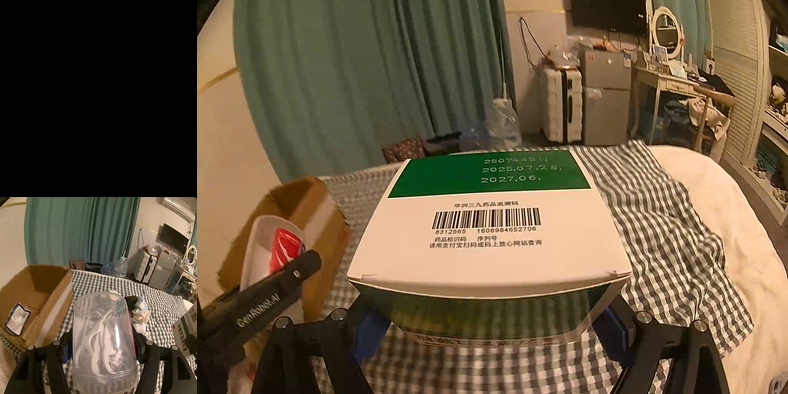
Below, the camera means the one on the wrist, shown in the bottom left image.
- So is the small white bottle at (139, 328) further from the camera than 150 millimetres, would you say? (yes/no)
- Yes.
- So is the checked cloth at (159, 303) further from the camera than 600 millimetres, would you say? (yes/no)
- No.
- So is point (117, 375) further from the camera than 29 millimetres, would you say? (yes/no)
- Yes.
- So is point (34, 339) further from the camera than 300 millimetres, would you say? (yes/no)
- No.
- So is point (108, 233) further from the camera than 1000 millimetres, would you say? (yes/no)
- Yes.
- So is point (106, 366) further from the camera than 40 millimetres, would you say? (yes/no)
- Yes.
